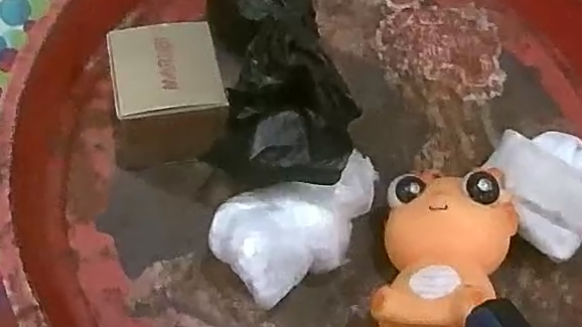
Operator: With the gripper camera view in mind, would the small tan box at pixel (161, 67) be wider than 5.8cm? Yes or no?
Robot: No
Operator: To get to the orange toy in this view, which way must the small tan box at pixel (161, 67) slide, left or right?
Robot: Right
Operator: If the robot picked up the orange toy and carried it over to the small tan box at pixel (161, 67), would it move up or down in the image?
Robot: Up
